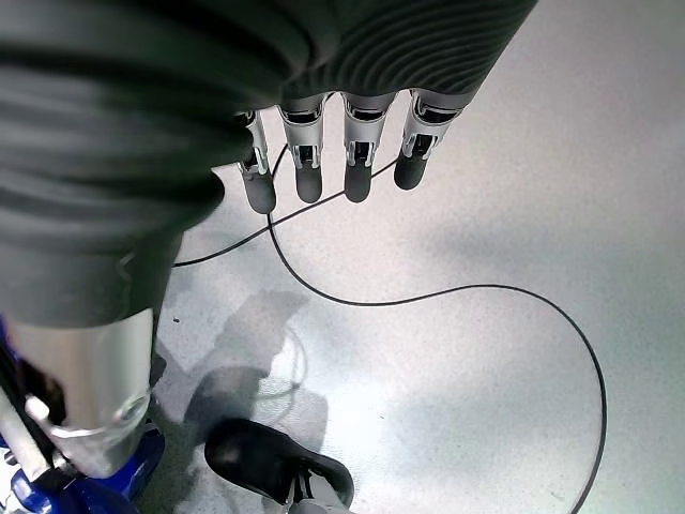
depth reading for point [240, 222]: 55 cm
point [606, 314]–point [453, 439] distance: 35 cm
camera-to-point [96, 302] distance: 5 cm
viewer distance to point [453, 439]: 51 cm
